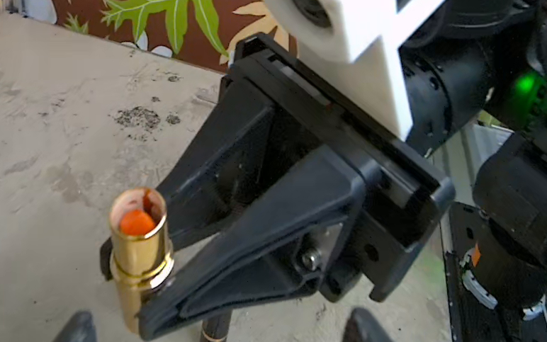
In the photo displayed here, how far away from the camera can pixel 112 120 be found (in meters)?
0.59

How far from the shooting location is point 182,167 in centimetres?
17.1

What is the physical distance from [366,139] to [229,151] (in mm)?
51

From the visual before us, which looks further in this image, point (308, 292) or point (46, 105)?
point (46, 105)

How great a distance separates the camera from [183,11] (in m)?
0.75

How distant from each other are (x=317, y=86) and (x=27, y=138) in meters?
0.46

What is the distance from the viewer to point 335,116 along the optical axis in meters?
0.18

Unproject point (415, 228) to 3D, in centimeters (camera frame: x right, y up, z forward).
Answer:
(4.8, -1.7, 17.8)

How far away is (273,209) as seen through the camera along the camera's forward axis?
0.16 m

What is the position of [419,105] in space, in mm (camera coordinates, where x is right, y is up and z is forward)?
(61, 28, 210)

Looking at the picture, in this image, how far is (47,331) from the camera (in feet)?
1.27

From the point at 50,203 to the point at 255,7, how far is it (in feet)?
1.35

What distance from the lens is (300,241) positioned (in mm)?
184

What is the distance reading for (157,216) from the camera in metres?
0.14

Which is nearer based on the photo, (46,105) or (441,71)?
(441,71)

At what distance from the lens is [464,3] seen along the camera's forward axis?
0.20m

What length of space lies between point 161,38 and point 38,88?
24.8cm

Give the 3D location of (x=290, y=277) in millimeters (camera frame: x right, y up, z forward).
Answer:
(5, -36, 195)

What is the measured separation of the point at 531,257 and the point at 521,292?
0.04 meters

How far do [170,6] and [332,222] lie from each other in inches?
26.49
